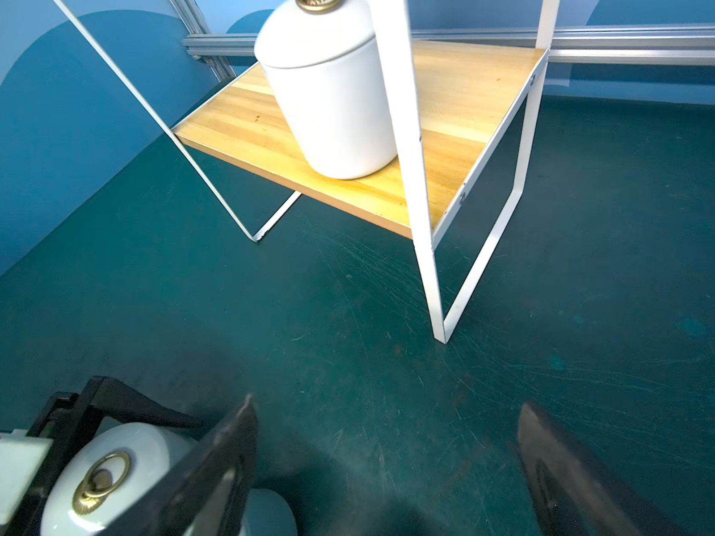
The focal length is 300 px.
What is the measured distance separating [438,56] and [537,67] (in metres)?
0.09

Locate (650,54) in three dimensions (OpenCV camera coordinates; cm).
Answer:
(35.3, -23.9, 32.5)

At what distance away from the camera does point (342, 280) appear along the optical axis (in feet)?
1.20

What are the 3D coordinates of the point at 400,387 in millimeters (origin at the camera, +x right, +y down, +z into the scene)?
(42, 105, 285)

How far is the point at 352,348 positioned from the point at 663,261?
0.32 metres

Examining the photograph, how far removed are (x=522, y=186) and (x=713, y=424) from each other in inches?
10.01

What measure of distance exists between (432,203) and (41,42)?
0.75 m

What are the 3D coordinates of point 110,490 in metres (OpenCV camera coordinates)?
(-0.140, 0.118, 0.188)

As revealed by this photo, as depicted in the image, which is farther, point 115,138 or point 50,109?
point 115,138

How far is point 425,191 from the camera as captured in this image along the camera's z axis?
133 millimetres

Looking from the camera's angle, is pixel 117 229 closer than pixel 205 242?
No

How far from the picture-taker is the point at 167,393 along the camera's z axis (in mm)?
349

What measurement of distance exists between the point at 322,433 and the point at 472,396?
139 mm

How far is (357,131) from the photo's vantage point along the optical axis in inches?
6.90

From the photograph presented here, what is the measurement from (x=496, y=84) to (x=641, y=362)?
24.8 centimetres

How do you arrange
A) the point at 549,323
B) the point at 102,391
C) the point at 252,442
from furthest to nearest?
1. the point at 549,323
2. the point at 102,391
3. the point at 252,442

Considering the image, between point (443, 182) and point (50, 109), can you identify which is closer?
point (443, 182)

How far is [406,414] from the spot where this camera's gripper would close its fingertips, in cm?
19.4

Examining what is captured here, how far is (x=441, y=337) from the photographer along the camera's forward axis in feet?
0.92

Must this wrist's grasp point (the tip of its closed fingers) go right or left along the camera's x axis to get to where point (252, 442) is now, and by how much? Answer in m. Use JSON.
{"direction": "left", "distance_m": 0.042}

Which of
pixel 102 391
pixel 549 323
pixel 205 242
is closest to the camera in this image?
pixel 102 391

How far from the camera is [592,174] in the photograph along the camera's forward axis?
1.136 feet

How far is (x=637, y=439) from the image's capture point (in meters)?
0.22

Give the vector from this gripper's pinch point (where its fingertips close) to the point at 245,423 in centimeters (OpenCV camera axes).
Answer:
(-4.2, -0.2, 0.2)

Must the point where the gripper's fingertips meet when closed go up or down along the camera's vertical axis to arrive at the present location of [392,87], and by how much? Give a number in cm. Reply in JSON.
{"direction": "up", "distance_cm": 10.5}

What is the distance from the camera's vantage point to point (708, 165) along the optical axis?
31.1cm

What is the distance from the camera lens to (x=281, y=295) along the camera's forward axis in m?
0.38
